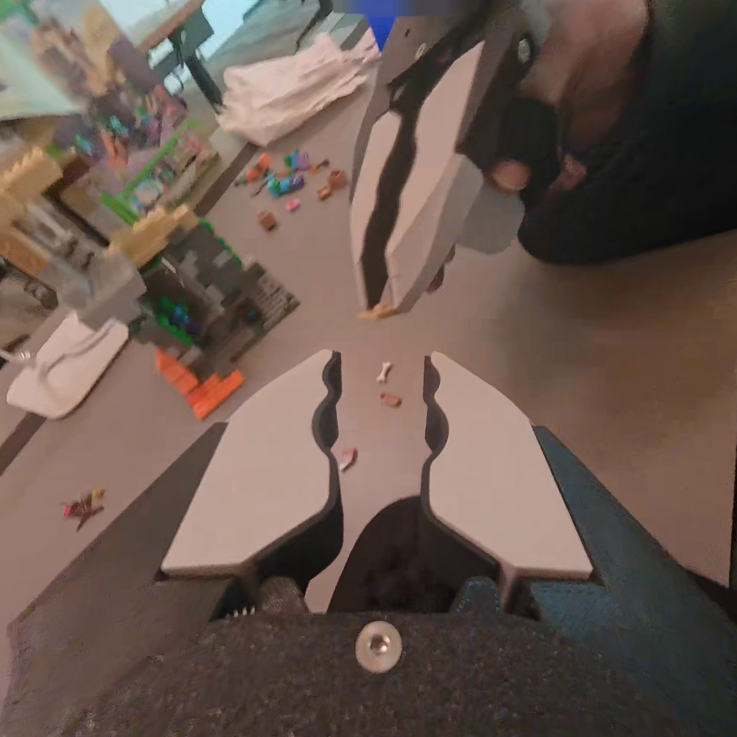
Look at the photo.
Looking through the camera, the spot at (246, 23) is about 491.2 cm away.
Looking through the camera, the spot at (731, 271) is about 20.7 cm away.
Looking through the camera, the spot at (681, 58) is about 17.4 cm away.
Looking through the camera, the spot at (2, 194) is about 25.8 cm away.
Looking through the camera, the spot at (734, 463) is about 16.0 cm away.
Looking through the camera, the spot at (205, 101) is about 351.7 cm away.
